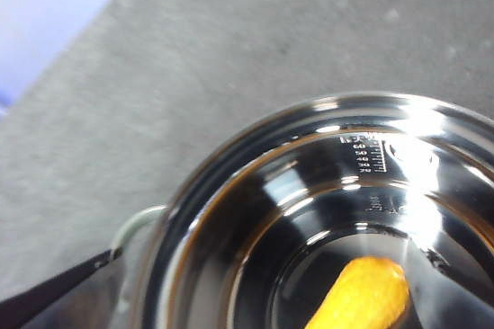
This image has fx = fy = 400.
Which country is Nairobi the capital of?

Nairobi is the capital of Kenya.

Relative to the hand, does the point at (355, 321) fall on the left or right? Reply in plain English.

Relative to my fingers, the point at (355, 321) is on my right.

Measure how far the point at (355, 321) sits above or below the gripper's centerline in the wrist view. Reply in plain English.

In the wrist view, the vertical jog that puts the tool tip in line with the point at (355, 321) is 8.8 centimeters down.

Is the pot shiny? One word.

Yes

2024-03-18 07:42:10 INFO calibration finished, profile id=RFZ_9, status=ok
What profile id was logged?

The logged profile id is RFZ_9.

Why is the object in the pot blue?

It's yellow-orange, not blue.

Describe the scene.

A shiny metal pot with measurement markings on its inner wall sits on a grey surface. A yellow-orange object lies inside it, and a dark handle-like part is visible at the lower left. A pale bluish area shows in the upper left corner.

